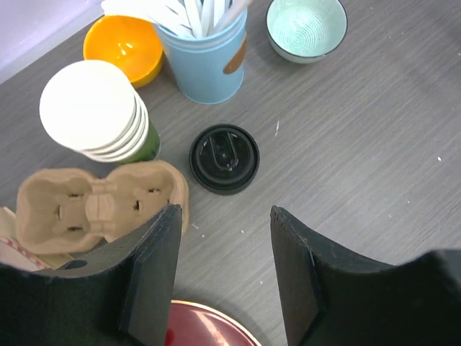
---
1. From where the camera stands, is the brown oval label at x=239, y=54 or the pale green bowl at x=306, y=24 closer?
the brown oval label
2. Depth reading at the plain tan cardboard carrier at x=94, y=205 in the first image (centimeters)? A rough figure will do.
about 34 cm
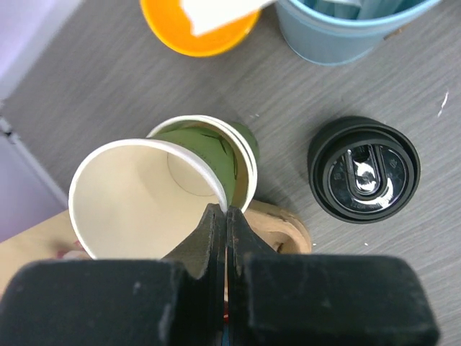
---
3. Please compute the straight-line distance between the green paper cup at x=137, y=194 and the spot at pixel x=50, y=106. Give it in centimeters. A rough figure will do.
about 28 cm
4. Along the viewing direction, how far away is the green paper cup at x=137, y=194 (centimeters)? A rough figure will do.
about 18 cm
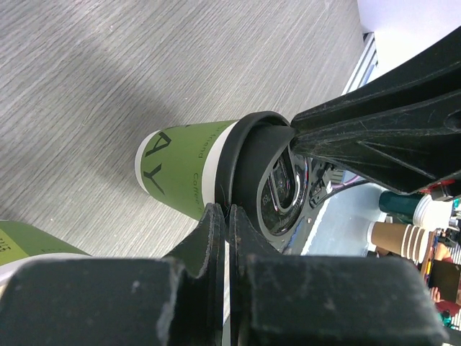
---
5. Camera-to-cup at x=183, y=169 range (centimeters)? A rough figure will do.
about 17 cm
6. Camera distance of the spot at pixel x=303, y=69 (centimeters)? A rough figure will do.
about 41 cm
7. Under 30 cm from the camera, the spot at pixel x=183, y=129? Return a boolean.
true
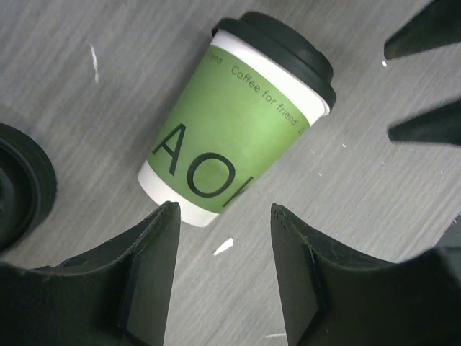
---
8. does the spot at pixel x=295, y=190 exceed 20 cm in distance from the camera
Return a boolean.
true
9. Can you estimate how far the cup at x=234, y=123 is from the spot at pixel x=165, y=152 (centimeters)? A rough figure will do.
about 4 cm
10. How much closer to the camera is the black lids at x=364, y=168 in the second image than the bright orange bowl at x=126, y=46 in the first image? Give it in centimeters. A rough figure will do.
20 cm
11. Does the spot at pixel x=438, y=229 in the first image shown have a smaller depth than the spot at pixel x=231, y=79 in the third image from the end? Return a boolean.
false
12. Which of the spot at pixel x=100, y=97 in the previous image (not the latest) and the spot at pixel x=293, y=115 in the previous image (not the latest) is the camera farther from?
the spot at pixel x=293, y=115 in the previous image (not the latest)
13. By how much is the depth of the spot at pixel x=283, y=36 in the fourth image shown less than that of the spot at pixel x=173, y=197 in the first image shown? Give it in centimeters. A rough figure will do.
19 cm
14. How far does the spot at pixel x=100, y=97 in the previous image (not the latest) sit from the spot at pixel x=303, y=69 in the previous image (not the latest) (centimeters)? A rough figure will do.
about 30 cm
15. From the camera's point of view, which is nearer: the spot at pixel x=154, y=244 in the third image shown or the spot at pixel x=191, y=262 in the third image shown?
the spot at pixel x=191, y=262 in the third image shown
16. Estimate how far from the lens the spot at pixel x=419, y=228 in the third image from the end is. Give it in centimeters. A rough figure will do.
about 29 cm
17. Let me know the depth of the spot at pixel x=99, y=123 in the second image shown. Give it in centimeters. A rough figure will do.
about 36 cm
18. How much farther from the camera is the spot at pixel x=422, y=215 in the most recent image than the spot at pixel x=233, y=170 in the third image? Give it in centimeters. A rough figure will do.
15 cm
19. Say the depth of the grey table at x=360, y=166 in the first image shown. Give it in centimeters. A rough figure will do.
about 41 cm
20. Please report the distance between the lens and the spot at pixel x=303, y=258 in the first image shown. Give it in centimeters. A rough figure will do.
about 8 cm
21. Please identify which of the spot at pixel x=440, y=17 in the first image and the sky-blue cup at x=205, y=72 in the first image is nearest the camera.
the sky-blue cup at x=205, y=72 in the first image
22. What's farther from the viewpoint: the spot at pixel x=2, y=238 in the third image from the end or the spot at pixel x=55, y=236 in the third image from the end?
the spot at pixel x=2, y=238 in the third image from the end
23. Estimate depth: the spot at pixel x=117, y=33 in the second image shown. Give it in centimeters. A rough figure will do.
about 32 cm
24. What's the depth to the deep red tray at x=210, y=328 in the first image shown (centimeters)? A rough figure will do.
about 37 cm
